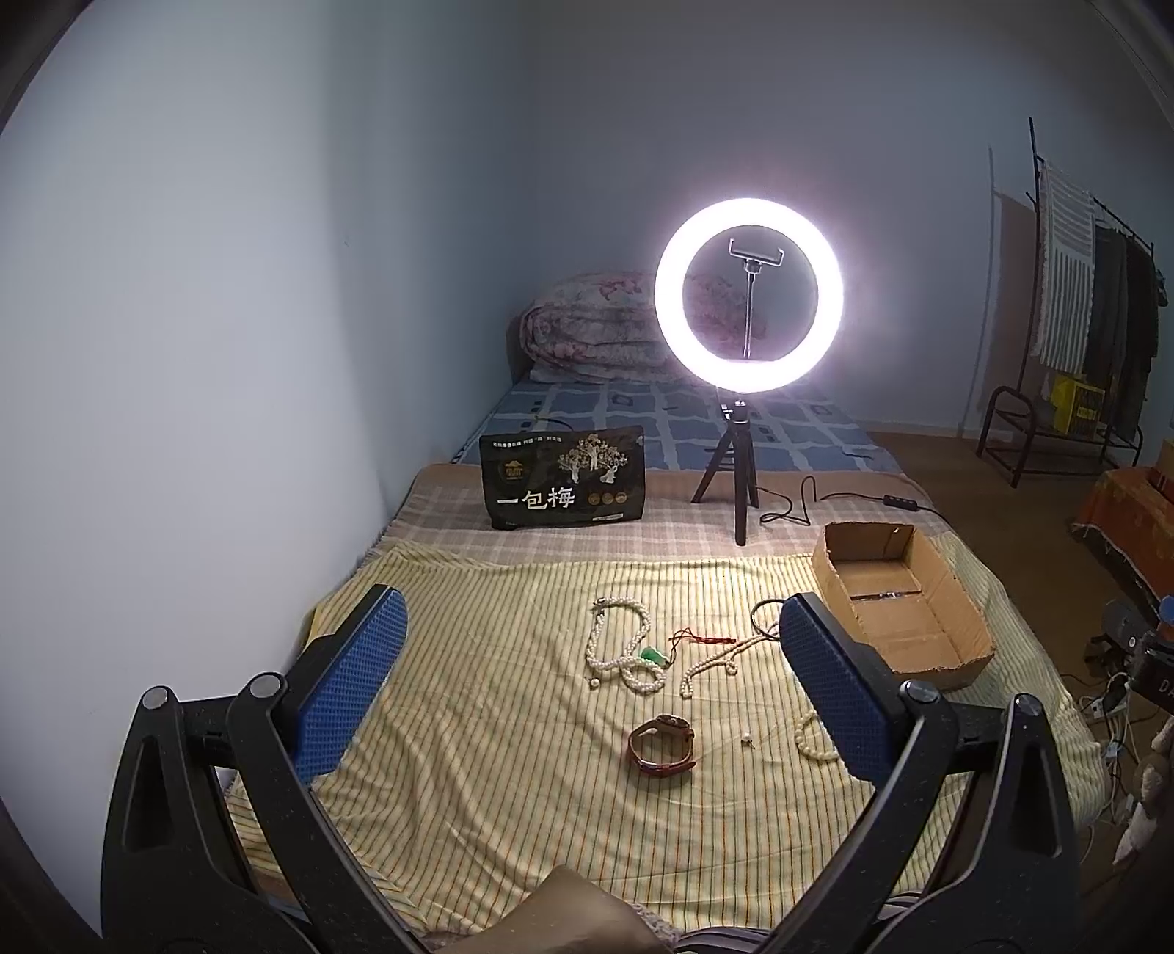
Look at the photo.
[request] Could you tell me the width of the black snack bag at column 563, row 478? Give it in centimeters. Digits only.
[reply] 14.2
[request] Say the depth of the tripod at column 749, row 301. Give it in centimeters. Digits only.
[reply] 53.7
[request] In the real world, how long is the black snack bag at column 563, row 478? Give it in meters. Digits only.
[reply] 0.237
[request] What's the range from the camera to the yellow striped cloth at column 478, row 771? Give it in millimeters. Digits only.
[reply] 325
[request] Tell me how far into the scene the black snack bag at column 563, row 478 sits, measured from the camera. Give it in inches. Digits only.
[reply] 25.7
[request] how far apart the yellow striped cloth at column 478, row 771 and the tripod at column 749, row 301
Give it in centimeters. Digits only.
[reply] 61.0
